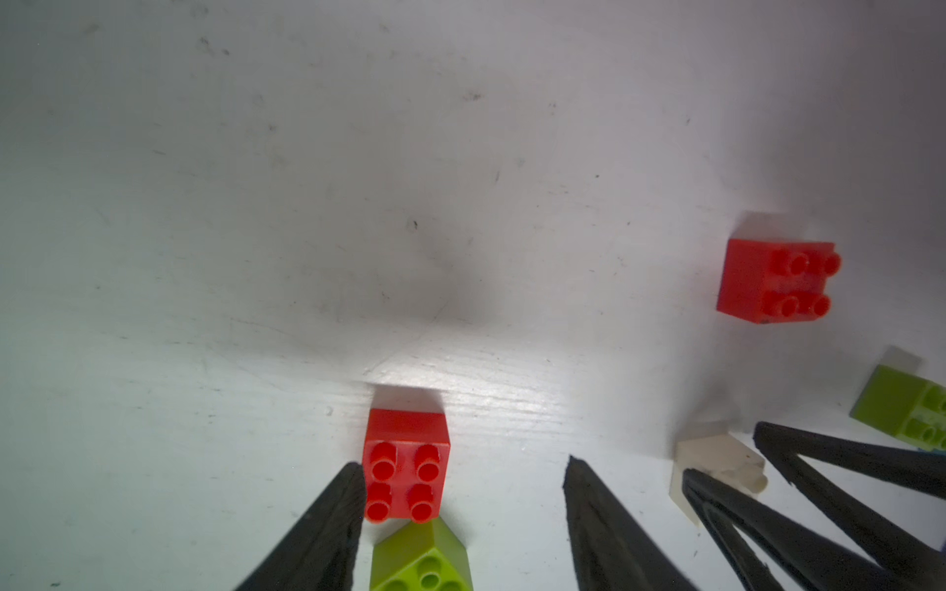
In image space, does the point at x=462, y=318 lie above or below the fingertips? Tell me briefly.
In the 2D image, the point at x=462, y=318 is above the fingertips.
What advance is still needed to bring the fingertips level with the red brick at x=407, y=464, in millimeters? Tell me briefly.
About 21 mm, forward only.
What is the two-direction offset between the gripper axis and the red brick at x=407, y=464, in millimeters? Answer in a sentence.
It's 23 mm to the left and 22 mm down.
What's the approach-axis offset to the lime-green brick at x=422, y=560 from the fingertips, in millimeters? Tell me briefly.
Still 12 mm.
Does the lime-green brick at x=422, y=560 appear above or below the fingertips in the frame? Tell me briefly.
The lime-green brick at x=422, y=560 appears below the fingertips in the frame.
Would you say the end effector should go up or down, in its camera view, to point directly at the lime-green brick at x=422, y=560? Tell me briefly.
Direction: down.
